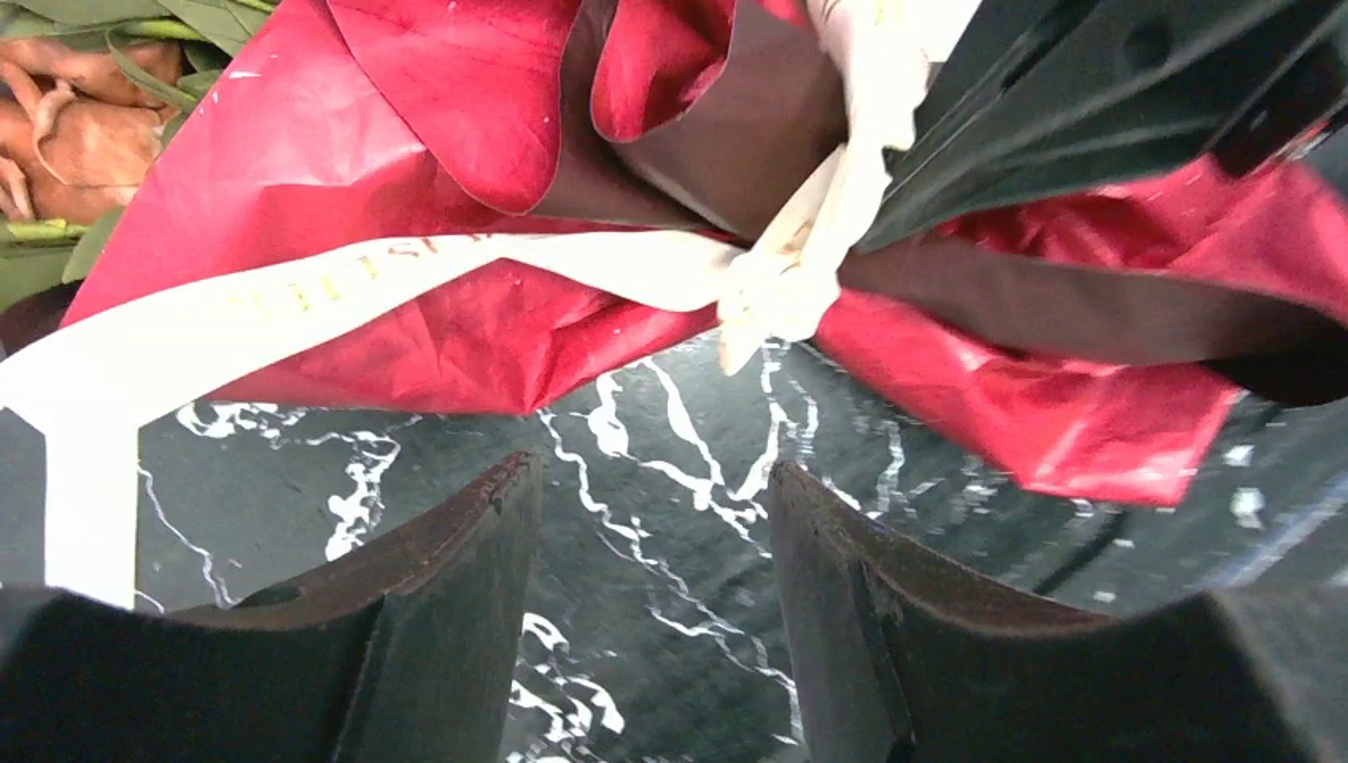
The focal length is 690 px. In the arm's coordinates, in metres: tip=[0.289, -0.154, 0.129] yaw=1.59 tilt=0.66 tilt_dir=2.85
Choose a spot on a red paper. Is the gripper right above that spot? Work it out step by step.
Red paper: at (372, 127)
Going straight down, the gripper lands at: (585, 362)
Error right in the image ≈ -0.057 m
Error up in the image ≈ 0.073 m
Image right, in the arm's axes = (cos(yaw), sin(yaw)) = (cos(1.59), sin(1.59)) = (-0.019, 1.000)
Image up, in the arm's axes = (-sin(yaw), cos(yaw)) = (-1.000, -0.019)
Move = error right * image right + error up * image up = -0.057 * (-0.019, 1.000) + 0.073 * (-1.000, -0.019) = (-0.072, -0.058) m
Target = tip + move = (0.289, -0.154) + (-0.072, -0.058) = (0.217, -0.212) m
Distance to move = sqrt((-0.072)^2 + (-0.058)^2) = 0.092 m
Lined up (within 0.02 m)? 0.092 >= 0.02, so no
